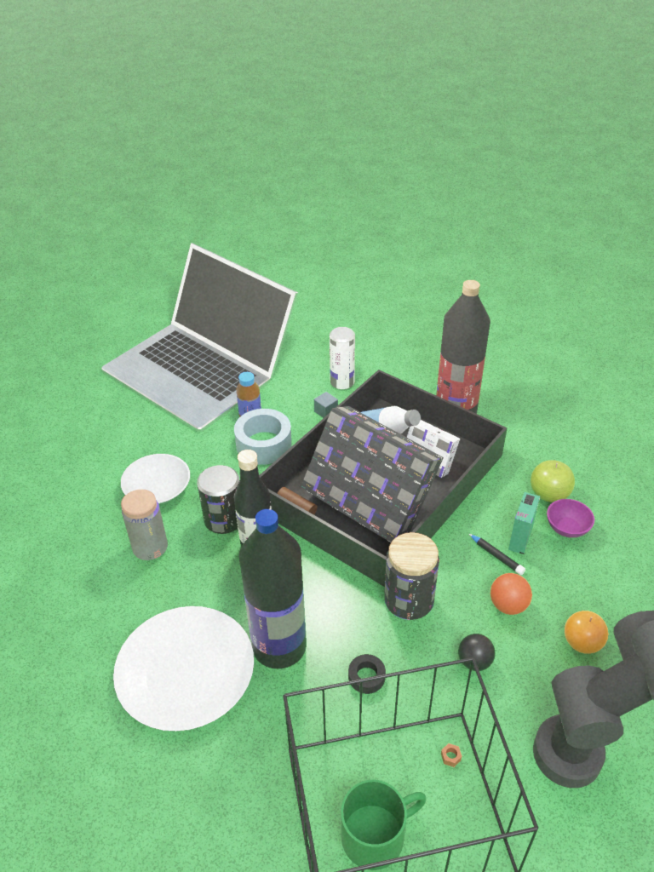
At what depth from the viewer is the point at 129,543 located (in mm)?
1473

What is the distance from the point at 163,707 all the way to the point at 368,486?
49.2 centimetres

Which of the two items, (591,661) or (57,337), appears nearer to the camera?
(591,661)

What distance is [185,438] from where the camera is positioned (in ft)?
5.48

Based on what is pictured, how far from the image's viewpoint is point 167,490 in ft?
5.12

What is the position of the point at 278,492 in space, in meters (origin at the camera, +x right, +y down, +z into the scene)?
(-0.091, 0.105, 1.518)

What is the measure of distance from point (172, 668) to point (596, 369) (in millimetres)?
1114

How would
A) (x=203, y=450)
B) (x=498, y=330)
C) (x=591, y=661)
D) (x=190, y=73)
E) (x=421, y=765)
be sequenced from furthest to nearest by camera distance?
(x=190, y=73), (x=498, y=330), (x=203, y=450), (x=591, y=661), (x=421, y=765)

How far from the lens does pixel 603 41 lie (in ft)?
10.94

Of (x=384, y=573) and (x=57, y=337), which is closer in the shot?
(x=384, y=573)

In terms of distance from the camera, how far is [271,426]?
1.67m

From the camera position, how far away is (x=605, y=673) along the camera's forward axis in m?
1.05

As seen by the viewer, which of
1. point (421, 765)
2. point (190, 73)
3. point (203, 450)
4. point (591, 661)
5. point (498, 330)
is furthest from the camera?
point (190, 73)

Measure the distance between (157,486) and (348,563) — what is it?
1.344 ft

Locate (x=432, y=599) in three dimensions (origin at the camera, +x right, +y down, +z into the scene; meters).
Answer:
(0.171, 0.264, 1.329)

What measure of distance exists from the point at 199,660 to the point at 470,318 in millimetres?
771

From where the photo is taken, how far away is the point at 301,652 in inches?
50.71

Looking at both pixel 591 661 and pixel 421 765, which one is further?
pixel 591 661

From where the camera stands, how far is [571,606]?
1.36 m

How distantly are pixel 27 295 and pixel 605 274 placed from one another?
1.46 meters

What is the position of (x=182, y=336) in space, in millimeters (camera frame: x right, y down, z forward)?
(-335, -230, 1900)

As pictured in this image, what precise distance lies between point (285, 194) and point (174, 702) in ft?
5.35

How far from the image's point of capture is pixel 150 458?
159.5 cm
